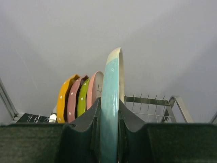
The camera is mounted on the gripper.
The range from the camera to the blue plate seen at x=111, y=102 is 112 mm.
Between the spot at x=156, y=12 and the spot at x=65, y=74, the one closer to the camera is the spot at x=156, y=12.
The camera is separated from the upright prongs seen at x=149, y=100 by 521 mm.
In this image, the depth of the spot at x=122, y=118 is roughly 88 mm.
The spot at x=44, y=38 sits 575 mm from the camera.
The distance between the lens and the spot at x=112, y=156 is 94 mm.
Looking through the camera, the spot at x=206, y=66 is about 539 mm away.
